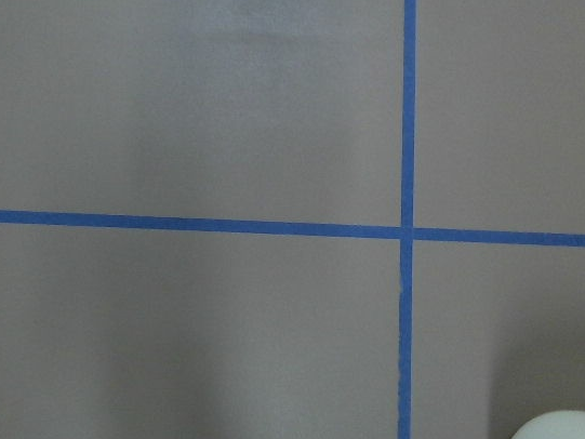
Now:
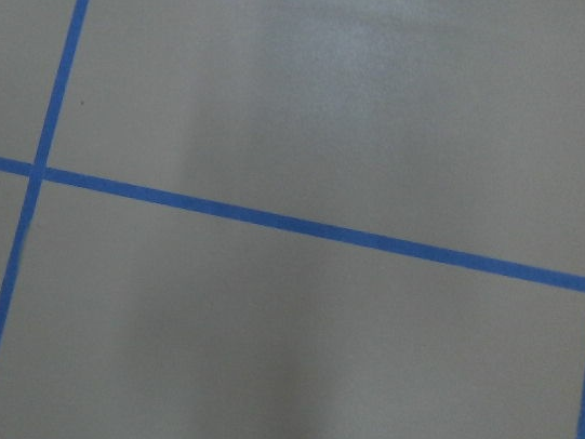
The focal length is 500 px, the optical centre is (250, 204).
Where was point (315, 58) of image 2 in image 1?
[142, 74]
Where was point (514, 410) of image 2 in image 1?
[348, 345]
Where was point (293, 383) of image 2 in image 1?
[164, 359]
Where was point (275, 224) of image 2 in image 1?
[128, 224]
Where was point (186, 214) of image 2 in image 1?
[46, 229]
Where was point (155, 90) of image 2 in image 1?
[1, 120]
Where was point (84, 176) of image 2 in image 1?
out of view
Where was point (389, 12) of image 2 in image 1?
[201, 26]
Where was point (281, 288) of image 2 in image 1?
[141, 279]
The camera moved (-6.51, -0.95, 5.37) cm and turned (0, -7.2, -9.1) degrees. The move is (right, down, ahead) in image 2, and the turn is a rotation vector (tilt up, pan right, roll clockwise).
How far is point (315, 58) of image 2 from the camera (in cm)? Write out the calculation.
Same point in image 1: (142, 74)
Lens distortion: small
With the camera's turn undone = (142, 74) rotated by (0, 7.2, 9.1) degrees = (227, 66)
Disparity in x = 227 - 315 = -88 px
Pixels from centre = 227 - 250 = -23 px
Depth = (focal length * move right - pixels from centre * move ahead) / disparity = (500 * (-6.51) - (-23) * 5.37) / (-88) = (-3255 - (-123.51)) / (-88) = -3131.49 / (-88) = 35.6 cm
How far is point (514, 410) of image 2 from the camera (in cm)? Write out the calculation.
Same point in image 1: (348, 345)
Lens distortion: small
With the camera's turn undone = (348, 345) rotated by (0, 7.2, 9.1) degrees = (390, 369)
Disparity in x = 390 - 514 = -124 px
Pixels from centre = 390 - 250 = 140 px
Depth = (focal length * move right - pixels from centre * move ahead) / disparity = (500 * (-6.51) - 140 * 5.37) / (-124) = (-3255 - 751.8) / (-124) = -4006.8 / (-124) = 32.3 cm
